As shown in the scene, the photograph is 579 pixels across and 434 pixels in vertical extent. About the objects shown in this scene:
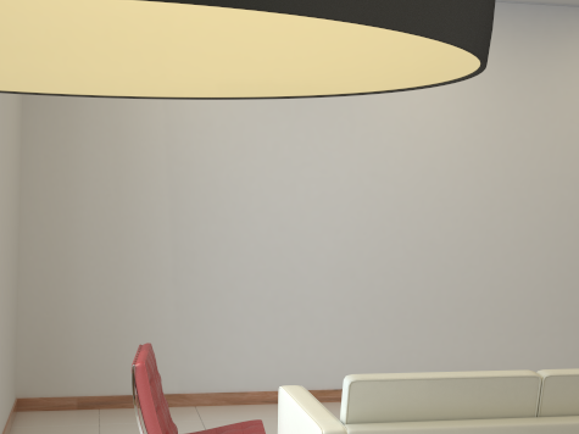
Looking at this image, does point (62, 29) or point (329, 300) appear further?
point (329, 300)

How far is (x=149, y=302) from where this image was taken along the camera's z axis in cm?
815

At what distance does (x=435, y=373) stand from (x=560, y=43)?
5209mm

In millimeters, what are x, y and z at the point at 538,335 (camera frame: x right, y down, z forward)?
(2020, 965, 8701)

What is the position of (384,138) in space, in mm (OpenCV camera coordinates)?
(748, -619, 8436)

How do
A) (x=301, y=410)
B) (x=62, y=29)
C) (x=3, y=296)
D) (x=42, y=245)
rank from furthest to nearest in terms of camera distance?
(x=42, y=245)
(x=3, y=296)
(x=301, y=410)
(x=62, y=29)

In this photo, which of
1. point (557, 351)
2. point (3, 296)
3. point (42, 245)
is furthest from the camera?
point (557, 351)

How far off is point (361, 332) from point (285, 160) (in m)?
1.47

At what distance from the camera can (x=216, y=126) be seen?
8.20 meters

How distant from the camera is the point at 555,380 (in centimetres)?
421

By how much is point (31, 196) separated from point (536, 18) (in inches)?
166

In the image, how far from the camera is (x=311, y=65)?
1.05 meters

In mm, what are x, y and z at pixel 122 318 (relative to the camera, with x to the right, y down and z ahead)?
(-1230, 750, 8123)

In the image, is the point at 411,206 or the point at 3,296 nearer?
the point at 3,296

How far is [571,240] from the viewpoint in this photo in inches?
344

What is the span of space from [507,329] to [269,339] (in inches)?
76.2

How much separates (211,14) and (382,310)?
24.5ft

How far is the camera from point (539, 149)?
8.66 meters

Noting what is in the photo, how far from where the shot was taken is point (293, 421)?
15.0 feet

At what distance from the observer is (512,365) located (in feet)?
28.4

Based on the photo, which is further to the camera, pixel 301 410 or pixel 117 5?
pixel 301 410

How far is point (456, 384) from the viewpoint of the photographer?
414 centimetres

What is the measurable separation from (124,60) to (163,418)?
4304 millimetres
